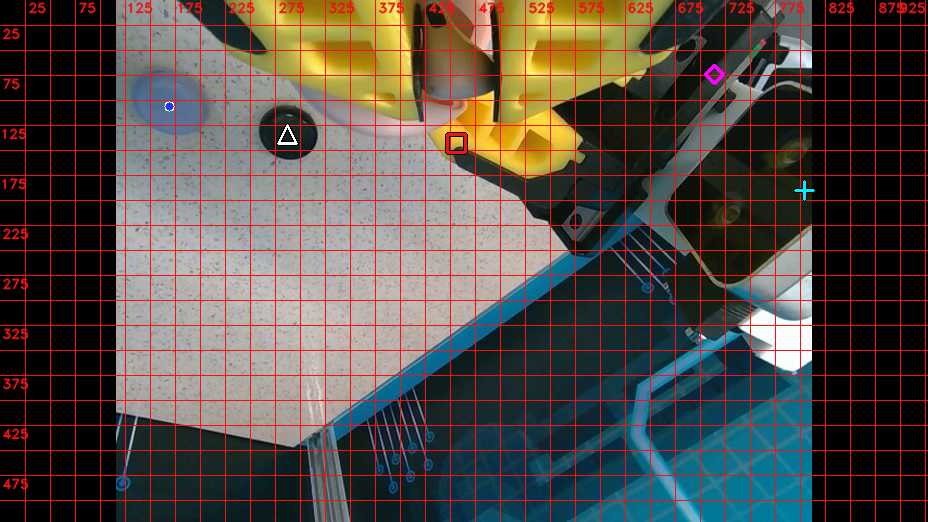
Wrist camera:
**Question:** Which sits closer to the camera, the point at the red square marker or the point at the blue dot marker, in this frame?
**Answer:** The point at the red square marker.

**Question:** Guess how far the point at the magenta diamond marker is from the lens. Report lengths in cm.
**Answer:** 12.2 cm.

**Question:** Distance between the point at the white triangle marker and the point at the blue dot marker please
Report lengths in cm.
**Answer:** 8.7 cm.

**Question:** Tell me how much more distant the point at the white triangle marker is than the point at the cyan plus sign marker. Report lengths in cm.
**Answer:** 28.6 cm.

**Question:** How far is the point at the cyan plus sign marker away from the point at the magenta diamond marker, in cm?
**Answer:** 5.3 cm.

